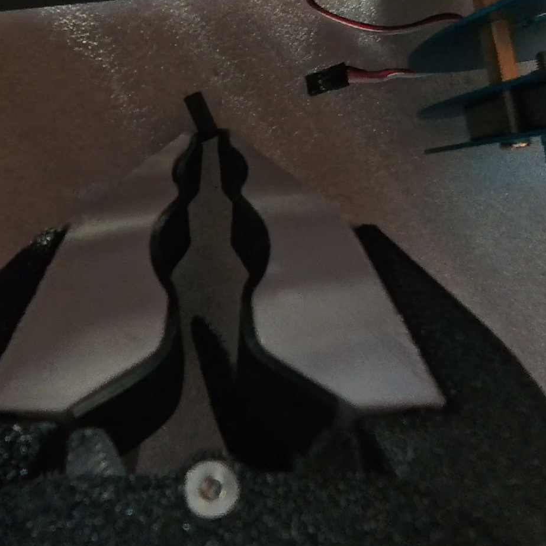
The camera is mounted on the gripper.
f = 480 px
Estimate depth: the small black standoff at pixel (194, 111). 14.7 centimeters
How far is the black connector at pixel (316, 83) from me, looking through this camera? 16.1 centimeters
Pixel (186, 173) or pixel (59, 136), farther from camera? pixel (59, 136)
Tell me which of pixel (411, 250) and pixel (506, 428) sits nearer to the lens. pixel (506, 428)
Tell me by how much pixel (138, 26) is farther from the camera than pixel (287, 336). 6.7 centimeters
I want to know how far pixel (339, 229) is from the camera. 9.7 centimeters
